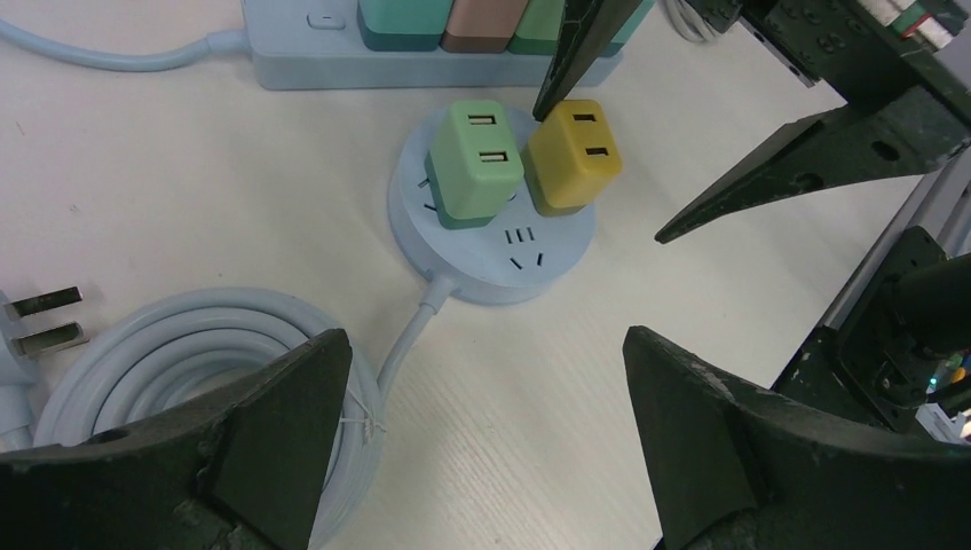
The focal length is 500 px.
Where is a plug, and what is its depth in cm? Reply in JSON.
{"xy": [473, 165], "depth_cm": 19.5}
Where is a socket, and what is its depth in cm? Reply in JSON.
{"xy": [504, 258], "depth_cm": 23.8}
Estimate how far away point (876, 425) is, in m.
0.322
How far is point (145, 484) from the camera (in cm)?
6.2
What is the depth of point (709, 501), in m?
0.092
